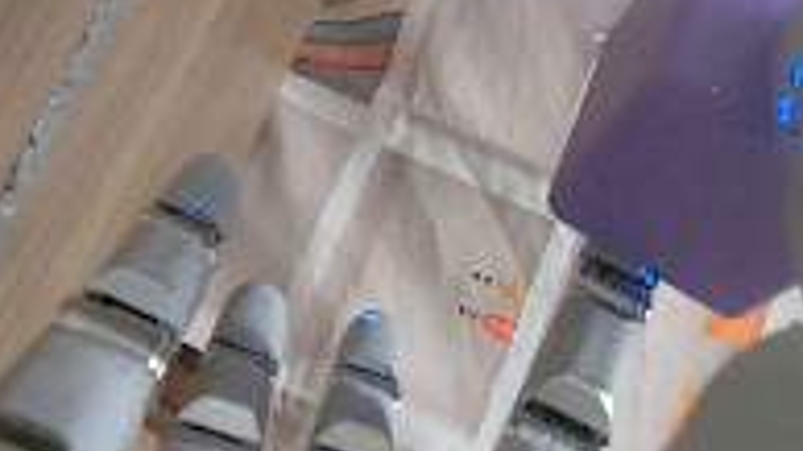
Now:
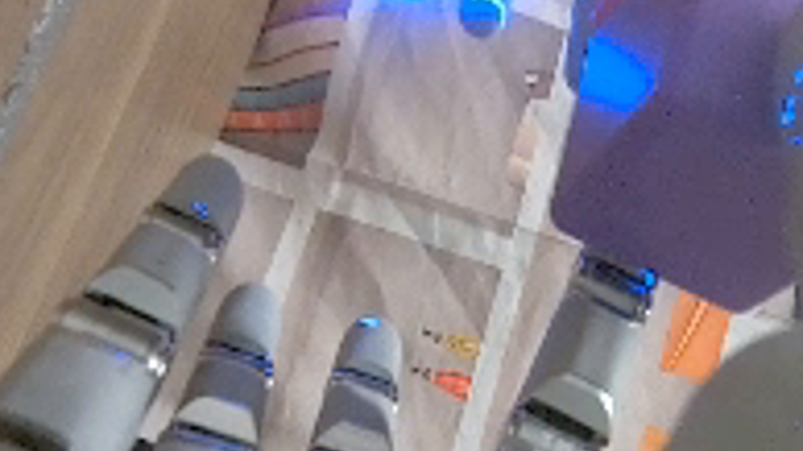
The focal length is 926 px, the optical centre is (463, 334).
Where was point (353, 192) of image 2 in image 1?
[417, 132]
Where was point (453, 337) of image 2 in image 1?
[503, 282]
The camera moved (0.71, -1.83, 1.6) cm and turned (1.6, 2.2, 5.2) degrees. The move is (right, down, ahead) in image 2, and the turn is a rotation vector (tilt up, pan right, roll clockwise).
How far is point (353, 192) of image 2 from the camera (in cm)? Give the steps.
Same point in image 1: (417, 132)
Lens distortion: small, but non-square pixels can throw off triangulation
Depth by eye ≈ 63.3 cm
